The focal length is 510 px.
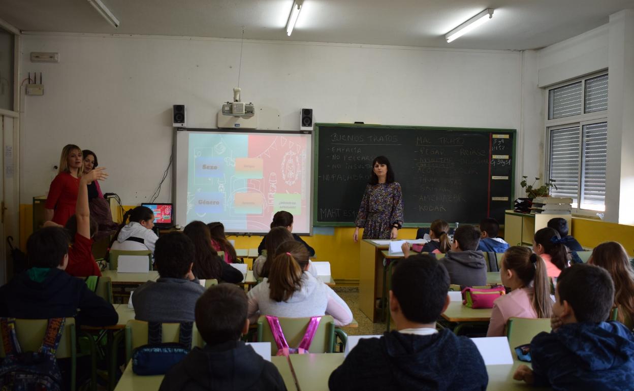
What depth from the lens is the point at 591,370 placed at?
1.61 meters

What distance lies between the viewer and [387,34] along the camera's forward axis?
6090 mm

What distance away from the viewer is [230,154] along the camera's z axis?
6.32 meters

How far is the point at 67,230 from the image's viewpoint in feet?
9.59

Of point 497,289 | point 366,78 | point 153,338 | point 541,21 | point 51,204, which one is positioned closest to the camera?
point 153,338

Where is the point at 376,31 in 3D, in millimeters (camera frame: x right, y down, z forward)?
(692, -1916, 5965)

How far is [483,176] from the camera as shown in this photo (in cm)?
671

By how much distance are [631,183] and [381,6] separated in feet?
10.2

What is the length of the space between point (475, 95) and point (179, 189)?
158 inches

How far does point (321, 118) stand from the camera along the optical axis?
6.46 m

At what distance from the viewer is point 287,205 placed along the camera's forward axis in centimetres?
644

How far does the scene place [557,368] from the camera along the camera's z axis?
5.51 feet

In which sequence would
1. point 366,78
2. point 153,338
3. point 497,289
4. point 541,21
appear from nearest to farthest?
point 153,338
point 497,289
point 541,21
point 366,78

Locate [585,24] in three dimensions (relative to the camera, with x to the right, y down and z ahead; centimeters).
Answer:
(296, -188, 561)

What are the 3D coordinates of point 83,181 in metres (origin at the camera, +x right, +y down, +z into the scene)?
(-1.62, -0.10, 3.55)

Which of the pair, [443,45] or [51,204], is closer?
[51,204]

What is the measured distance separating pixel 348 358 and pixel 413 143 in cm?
539

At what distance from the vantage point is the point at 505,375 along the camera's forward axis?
6.29ft

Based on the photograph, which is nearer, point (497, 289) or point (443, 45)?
point (497, 289)

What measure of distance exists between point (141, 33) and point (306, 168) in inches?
102

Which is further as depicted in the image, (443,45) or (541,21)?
(443,45)

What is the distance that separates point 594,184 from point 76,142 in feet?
20.3

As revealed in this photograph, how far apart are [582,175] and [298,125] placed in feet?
11.5
